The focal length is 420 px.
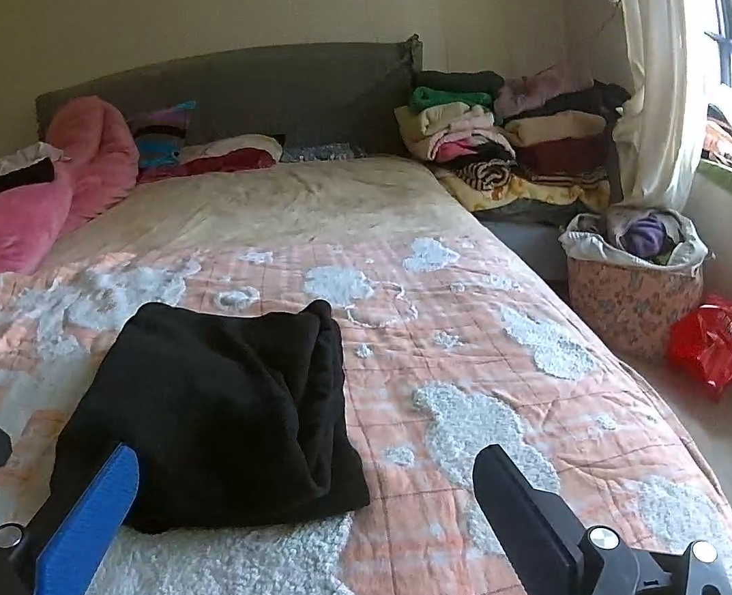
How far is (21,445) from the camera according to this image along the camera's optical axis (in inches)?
10.11

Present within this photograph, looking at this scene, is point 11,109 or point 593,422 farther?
point 11,109

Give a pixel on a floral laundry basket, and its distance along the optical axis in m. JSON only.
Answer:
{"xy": [630, 287], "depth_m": 1.175}

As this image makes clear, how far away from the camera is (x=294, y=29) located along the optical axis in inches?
75.62

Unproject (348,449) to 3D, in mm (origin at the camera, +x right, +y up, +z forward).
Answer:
(-9, -92, 244)

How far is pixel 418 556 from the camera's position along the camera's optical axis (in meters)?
0.21

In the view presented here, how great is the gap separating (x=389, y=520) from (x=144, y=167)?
187.3 centimetres

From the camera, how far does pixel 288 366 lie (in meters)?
0.30

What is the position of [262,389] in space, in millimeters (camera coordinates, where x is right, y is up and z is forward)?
(-67, -59, 261)

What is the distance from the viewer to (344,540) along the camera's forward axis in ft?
0.71

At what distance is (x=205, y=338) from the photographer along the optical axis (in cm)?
34.7

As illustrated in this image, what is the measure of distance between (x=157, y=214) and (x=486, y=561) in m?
1.13

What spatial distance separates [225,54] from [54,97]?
106.4cm

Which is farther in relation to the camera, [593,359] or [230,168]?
[230,168]

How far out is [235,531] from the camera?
0.709 feet

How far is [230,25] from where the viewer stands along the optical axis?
6.119 feet

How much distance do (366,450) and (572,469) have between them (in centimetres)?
15.9

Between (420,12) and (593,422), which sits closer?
(593,422)

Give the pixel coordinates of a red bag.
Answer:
(719, 342)
